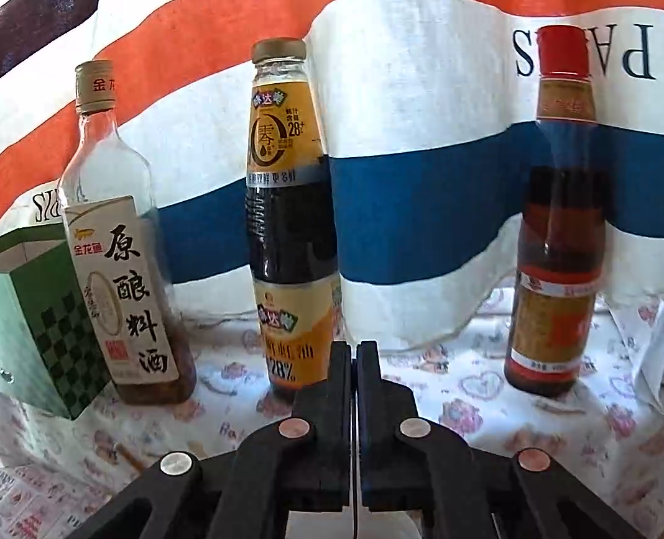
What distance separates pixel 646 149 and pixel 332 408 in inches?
8.76

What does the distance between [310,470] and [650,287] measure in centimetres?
24.5

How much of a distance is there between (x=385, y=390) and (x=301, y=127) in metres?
0.160

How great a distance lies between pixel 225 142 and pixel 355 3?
0.136 m

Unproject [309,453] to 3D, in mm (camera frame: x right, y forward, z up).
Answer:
(-5, 77, -41)

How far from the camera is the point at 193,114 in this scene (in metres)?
0.234

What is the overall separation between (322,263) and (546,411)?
7.36 inches

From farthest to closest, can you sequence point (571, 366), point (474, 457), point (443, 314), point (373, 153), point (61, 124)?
point (61, 124) → point (571, 366) → point (443, 314) → point (373, 153) → point (474, 457)

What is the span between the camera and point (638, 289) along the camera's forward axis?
0.193 metres

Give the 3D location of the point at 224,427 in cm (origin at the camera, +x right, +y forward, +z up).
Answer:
(-7.7, 24.8, -11.3)

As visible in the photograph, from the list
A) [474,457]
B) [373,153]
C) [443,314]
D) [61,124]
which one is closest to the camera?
[474,457]

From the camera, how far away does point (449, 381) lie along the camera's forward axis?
274mm

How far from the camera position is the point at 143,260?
23.0 centimetres

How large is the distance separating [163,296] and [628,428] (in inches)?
13.75

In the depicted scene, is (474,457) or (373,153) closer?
(474,457)

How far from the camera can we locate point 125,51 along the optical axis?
0.216m

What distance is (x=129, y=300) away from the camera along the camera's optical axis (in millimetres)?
235

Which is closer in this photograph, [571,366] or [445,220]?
[445,220]

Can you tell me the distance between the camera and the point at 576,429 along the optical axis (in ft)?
0.686

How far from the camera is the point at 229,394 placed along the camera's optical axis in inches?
11.15

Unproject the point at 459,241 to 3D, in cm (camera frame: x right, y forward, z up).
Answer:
(6.6, 19.0, 1.4)

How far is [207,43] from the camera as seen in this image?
0.213 metres

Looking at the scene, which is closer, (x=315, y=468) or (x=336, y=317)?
(x=315, y=468)
